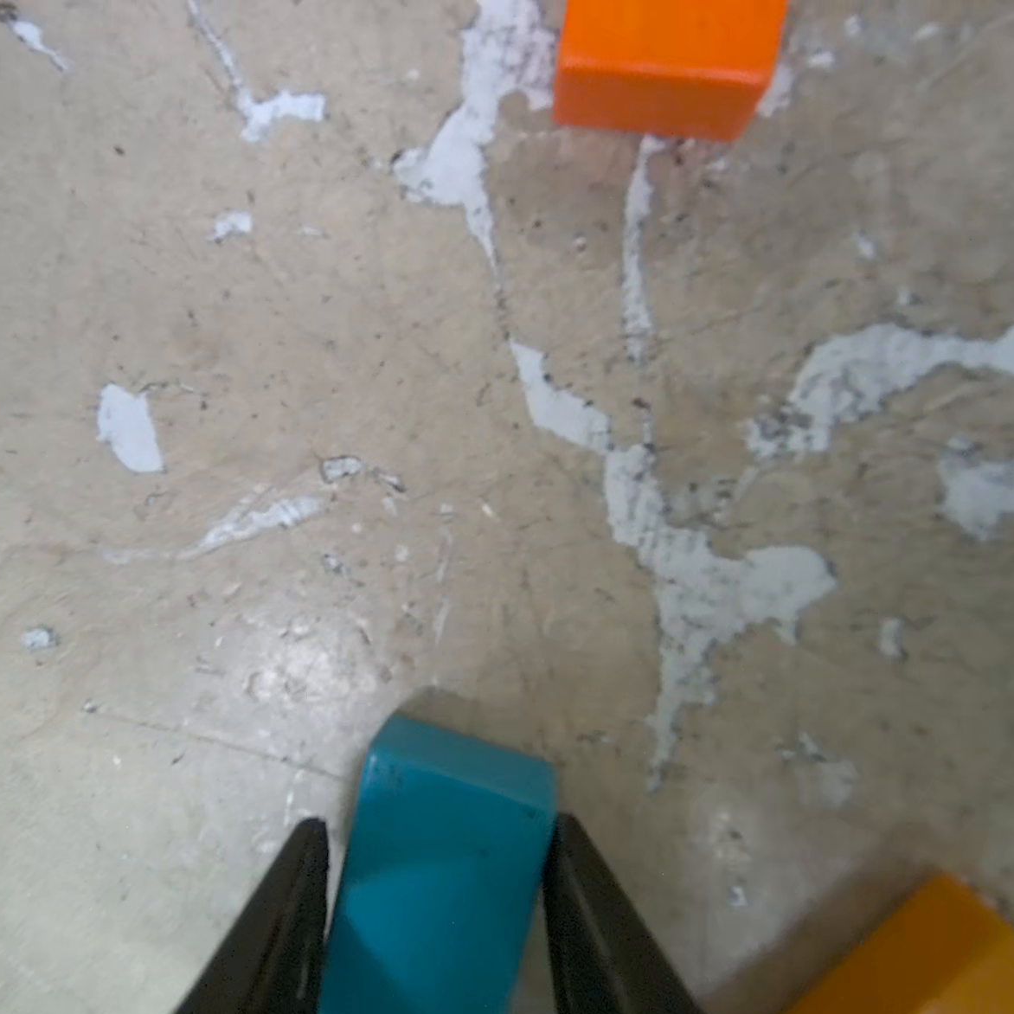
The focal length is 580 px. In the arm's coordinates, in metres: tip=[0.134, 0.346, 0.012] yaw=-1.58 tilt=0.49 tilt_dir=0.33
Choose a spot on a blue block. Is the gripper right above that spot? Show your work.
Blue block: at (455, 812)
Spot straight below the gripper: (433, 850)
Error right in the picture ≈ 0.005 m
Error up in the picture ≈ 0.010 m
Picture right, in the arm's axes = (cos(yaw), sin(yaw)) = (cos(-1.58), sin(-1.58)) = (-0.009, -1.000)
Picture up, in the arm's axes = (-sin(yaw), cos(yaw)) = (1.000, -0.009)
Move = error right * picture right + error up * picture up = 0.005 * (-0.009, -1.000) + 0.010 * (1.000, -0.009) = (0.010, -0.005) m
New position = tip + move = (0.134, 0.346) + (0.010, -0.005) = (0.144, 0.341) m
Distance to move = sqrt(0.010^2 + (-0.005)^2) = 0.011 m
Lined up (within 0.02 m)? 0.011 < 0.02, so yes
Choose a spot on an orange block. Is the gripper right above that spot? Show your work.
Orange block: at (663, 67)
Spot straight below the gripper: (433, 850)
Error right in the picture ≈ 0.033 m
Error up in the picture ≈ 0.108 m
Picture right, in the arm's axes = (cos(yaw), sin(yaw)) = (cos(-1.58), sin(-1.58)) = (-0.009, -1.000)
Picture up, in the arm's axes = (-sin(yaw), cos(yaw)) = (1.000, -0.009)
Move = error right * picture right + error up * picture up = 0.033 * (-0.009, -1.000) + 0.108 * (1.000, -0.009) = (0.108, -0.034) m
New position = tip + move = (0.134, 0.346) + (0.108, -0.034) = (0.242, 0.312) m
Distance to move = sqrt(0.108^2 + (-0.034)^2) = 0.113 m
Lined up (within 0.02 m)? 0.113 >= 0.02, so no
